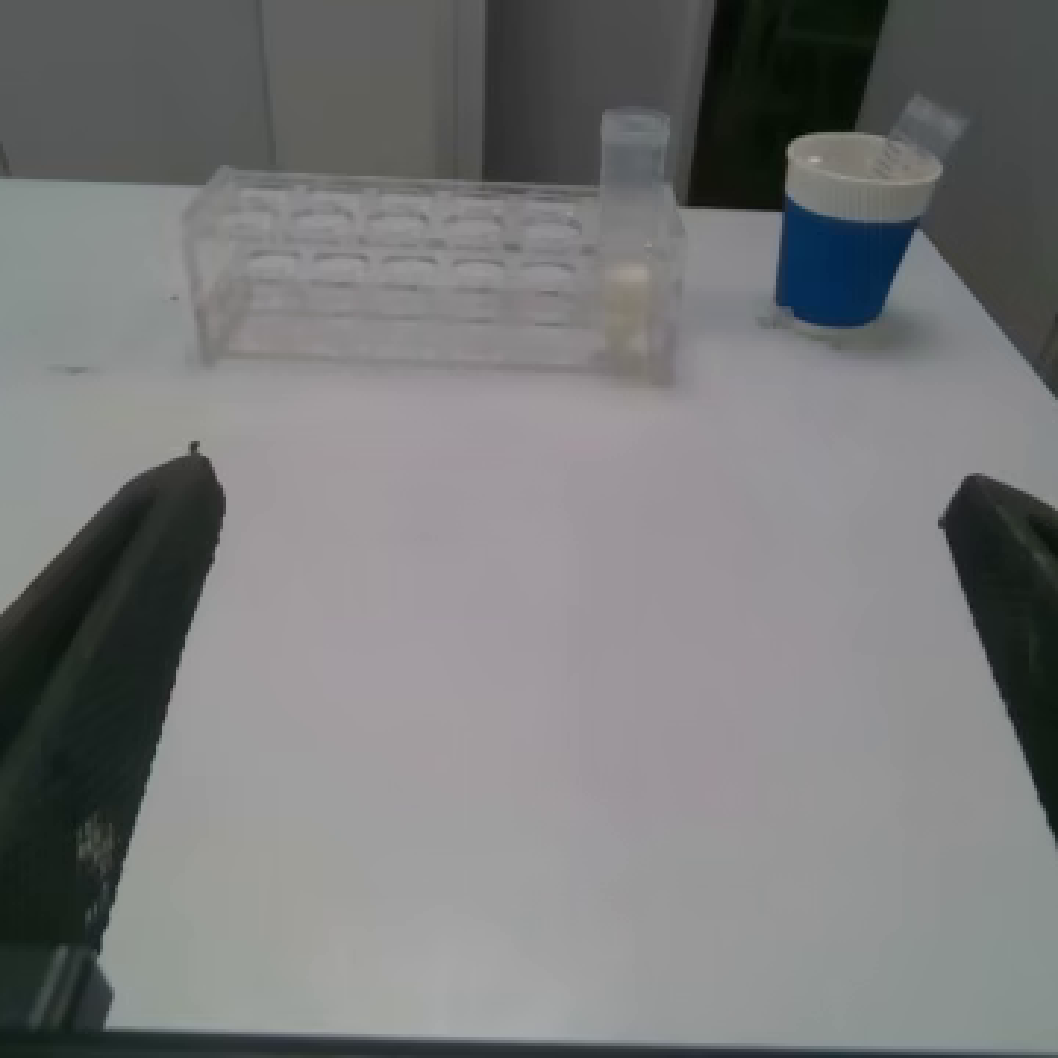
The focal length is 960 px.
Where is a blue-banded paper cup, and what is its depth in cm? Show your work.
Position in the image: (853, 210)
Endpoints: (849, 327), (867, 136)
Apparent span = sqrt((867 - 849)^2 + (327 - 136)^2) = 192 px
True span ≈ 10.1 cm
Depth = focal length * true span / apparent span = 960 * 10.1 / 192 = 50.5 cm
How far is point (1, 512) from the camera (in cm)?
38.5
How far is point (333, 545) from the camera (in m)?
0.376
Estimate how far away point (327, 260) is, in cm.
44.9
